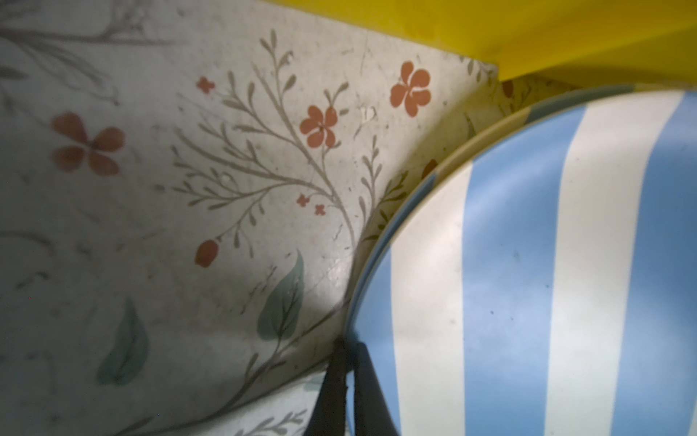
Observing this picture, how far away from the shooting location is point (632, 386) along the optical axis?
114mm

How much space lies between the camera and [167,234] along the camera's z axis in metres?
0.069

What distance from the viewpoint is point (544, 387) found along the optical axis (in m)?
0.114

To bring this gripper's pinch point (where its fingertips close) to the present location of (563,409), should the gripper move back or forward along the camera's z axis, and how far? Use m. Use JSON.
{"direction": "forward", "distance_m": 0.024}

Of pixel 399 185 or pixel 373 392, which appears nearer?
pixel 373 392

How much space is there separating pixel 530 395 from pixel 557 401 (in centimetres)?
1.5

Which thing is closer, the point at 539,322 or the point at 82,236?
the point at 82,236

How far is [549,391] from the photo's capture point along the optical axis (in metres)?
0.115

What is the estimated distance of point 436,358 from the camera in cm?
10.4

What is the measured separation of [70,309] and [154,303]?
0.059 ft

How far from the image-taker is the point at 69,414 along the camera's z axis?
0.229 ft

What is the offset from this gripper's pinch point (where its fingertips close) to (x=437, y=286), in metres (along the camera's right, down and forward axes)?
(0.036, -0.026, 0.002)

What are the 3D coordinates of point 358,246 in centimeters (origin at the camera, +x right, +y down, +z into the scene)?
(0.4, 1.0, 9.3)

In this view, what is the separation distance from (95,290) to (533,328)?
0.509 feet

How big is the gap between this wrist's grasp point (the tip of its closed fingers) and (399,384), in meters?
0.027

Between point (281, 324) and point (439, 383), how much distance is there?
74 millimetres

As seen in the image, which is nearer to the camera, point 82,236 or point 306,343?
point 82,236

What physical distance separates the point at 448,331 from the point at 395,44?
103 mm

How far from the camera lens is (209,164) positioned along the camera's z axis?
0.227ft

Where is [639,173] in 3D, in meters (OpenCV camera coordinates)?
(0.104, -0.015, 0.088)

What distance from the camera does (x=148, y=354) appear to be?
0.074 metres

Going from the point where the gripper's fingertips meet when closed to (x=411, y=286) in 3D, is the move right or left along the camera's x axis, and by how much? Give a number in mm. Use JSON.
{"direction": "right", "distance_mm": 25}

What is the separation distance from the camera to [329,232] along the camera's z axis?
0.286 ft

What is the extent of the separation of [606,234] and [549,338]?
0.047 meters

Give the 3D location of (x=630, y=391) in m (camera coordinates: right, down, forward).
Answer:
(0.133, 0.077, 0.115)
